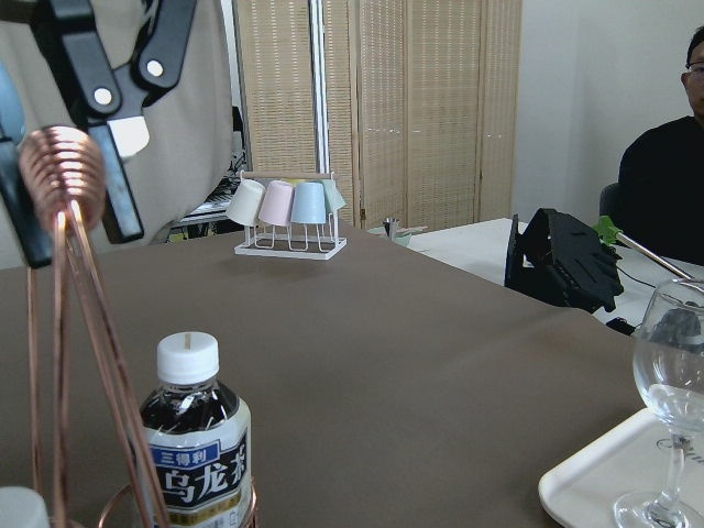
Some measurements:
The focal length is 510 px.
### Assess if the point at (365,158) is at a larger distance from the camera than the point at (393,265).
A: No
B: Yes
B

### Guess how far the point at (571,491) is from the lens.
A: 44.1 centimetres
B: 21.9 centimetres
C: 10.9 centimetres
A

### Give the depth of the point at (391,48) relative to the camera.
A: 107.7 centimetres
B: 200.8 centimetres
B

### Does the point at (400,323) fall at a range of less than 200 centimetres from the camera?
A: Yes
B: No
A

